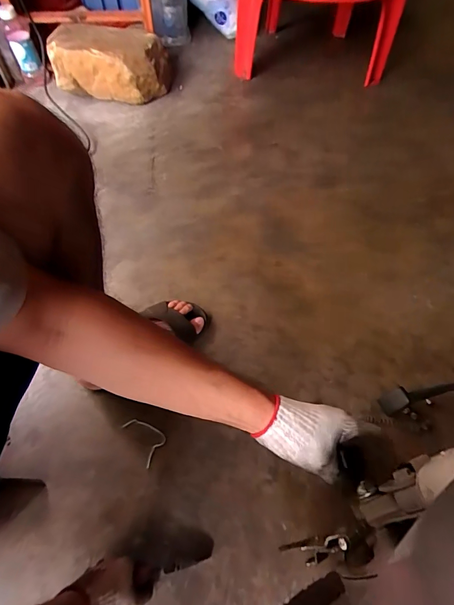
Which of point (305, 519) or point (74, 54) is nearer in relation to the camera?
point (305, 519)

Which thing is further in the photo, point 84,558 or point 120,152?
point 120,152

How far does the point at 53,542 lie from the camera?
562mm

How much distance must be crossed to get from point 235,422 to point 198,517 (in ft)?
0.99

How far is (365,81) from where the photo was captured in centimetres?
107.9

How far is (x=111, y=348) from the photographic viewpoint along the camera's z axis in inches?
14.02

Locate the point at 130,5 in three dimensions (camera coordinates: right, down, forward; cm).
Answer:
(-30.8, -95.4, 114.3)

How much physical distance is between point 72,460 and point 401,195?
37.52 inches

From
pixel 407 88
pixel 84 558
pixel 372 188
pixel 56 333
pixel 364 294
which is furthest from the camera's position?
pixel 407 88

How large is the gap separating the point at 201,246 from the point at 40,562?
635mm

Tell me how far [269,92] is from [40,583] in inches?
50.64

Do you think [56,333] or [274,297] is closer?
[56,333]

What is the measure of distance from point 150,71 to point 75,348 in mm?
949

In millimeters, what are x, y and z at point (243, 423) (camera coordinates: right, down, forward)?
(17, 128, 378)

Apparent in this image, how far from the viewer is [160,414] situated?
25.42 inches

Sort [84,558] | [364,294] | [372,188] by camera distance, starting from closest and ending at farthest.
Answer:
[84,558], [364,294], [372,188]

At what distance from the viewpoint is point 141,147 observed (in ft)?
3.22

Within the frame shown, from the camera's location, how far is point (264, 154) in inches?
38.57

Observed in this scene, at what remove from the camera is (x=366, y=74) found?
3.479ft

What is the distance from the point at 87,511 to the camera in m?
0.59

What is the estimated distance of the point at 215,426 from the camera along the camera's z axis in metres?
0.64

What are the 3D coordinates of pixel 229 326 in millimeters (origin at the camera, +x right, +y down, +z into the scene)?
(6, 49, 739)

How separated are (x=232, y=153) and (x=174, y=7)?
537 mm
